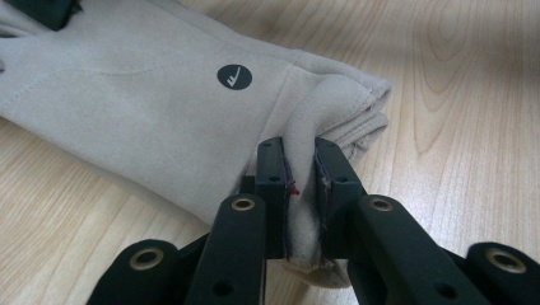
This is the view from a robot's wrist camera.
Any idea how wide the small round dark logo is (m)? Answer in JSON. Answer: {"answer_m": 0.017}
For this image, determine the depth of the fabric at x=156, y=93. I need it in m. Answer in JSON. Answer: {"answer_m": 0.131}
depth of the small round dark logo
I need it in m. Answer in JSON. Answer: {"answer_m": 0.141}
